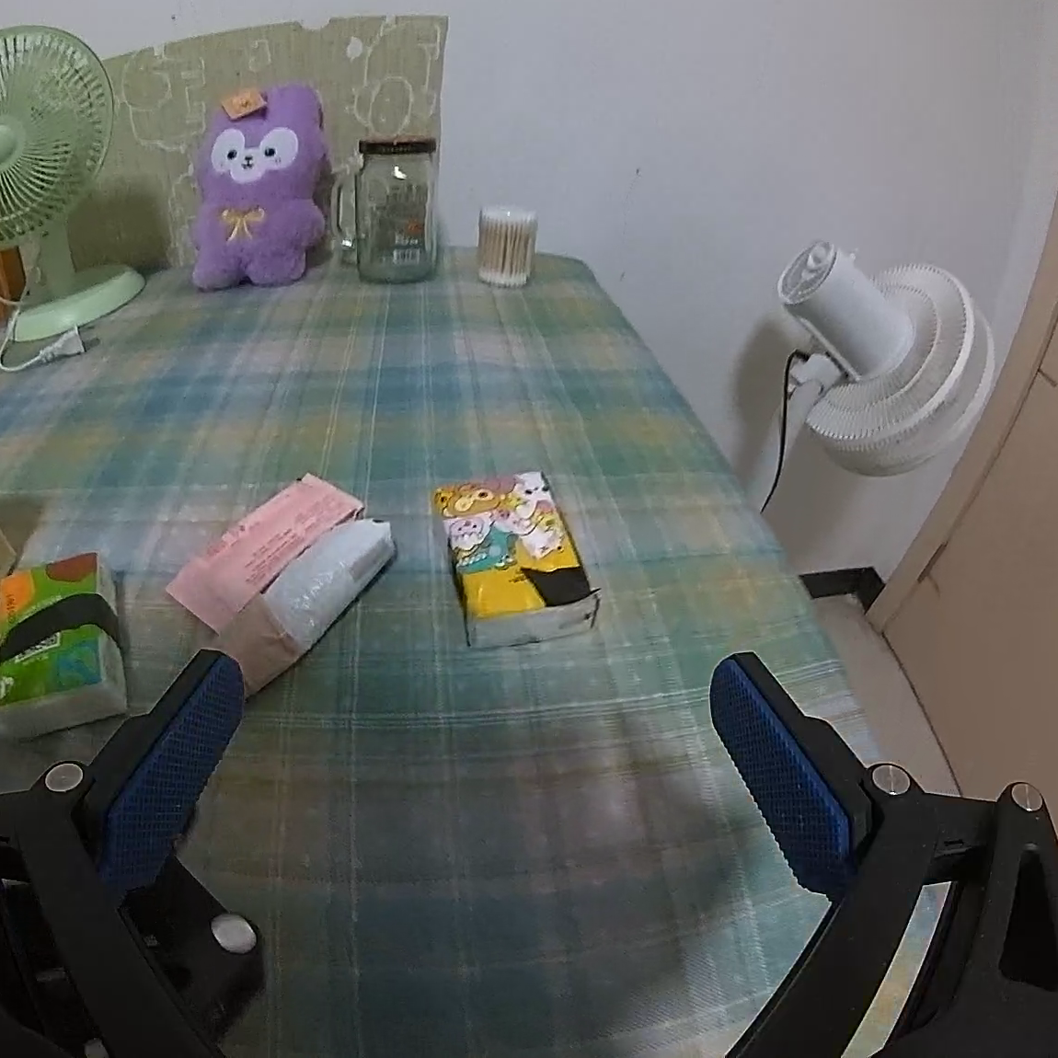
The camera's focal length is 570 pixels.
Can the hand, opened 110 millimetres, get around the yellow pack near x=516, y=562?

yes

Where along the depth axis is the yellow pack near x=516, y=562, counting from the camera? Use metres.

approx. 0.215 metres

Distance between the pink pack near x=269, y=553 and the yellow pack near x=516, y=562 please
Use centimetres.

approx. 10.7 centimetres

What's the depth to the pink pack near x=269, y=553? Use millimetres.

approx. 235 millimetres

